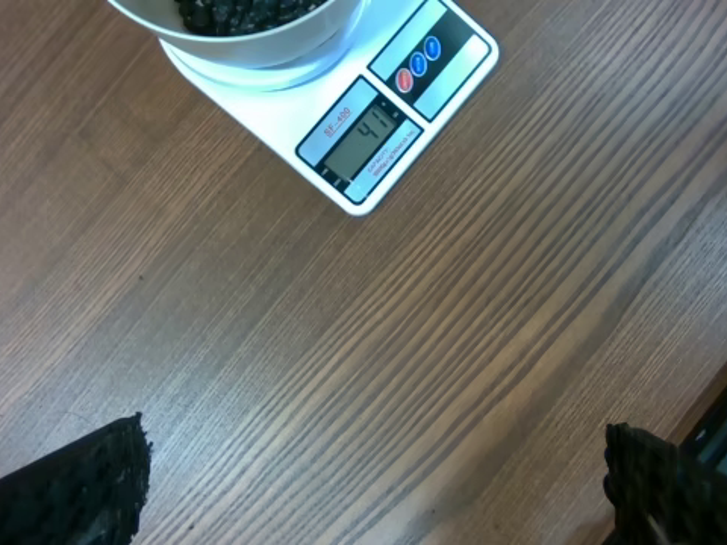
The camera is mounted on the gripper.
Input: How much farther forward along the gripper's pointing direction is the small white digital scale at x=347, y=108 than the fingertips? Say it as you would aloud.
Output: twenty-six centimetres
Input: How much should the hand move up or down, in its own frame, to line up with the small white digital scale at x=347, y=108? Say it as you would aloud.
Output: three centimetres up
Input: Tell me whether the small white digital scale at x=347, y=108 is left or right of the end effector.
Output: left
